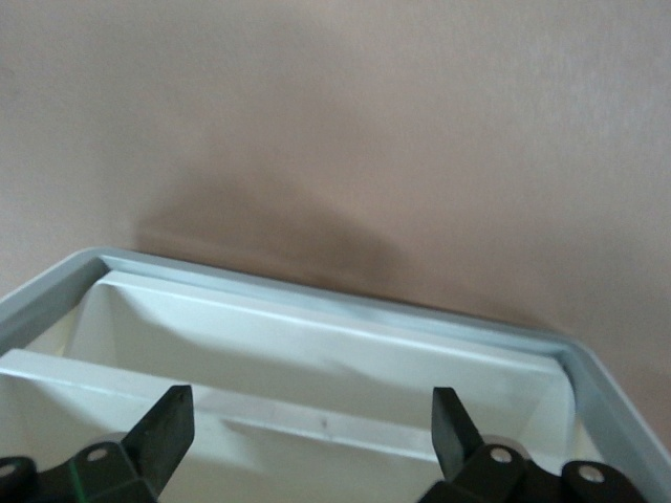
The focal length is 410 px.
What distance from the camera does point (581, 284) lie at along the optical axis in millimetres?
210

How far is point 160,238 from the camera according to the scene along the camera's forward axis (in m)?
0.233

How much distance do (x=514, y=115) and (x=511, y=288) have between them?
8.9 centimetres

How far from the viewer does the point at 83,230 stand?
238mm

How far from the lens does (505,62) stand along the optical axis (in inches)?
6.76

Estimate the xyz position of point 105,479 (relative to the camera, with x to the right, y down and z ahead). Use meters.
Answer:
(-0.053, 0.051, 0.091)

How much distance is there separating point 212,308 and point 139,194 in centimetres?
7.5

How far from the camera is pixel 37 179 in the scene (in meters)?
0.228

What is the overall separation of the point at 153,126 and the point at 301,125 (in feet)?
0.252

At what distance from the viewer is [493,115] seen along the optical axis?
7.14 inches

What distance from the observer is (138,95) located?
200 mm

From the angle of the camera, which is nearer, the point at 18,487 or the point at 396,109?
the point at 18,487

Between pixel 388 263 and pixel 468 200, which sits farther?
pixel 388 263

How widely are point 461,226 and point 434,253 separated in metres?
0.020

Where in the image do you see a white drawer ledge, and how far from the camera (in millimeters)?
(315, 414), 156 millimeters

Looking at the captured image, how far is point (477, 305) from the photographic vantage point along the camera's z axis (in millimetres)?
223

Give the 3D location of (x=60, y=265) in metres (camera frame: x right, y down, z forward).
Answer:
(-0.142, 0.005, 0.205)

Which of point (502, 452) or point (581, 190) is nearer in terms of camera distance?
point (502, 452)
